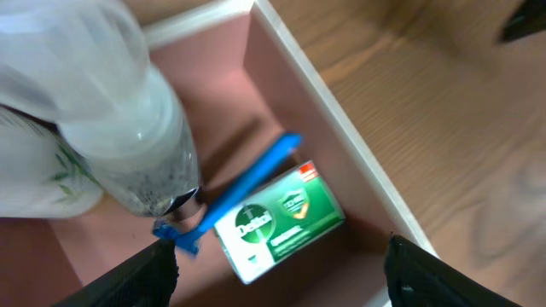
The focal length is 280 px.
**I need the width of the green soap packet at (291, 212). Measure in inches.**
2.0 in.

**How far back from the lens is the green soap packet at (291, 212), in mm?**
203 mm.

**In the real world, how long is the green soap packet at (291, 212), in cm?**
8.9 cm.

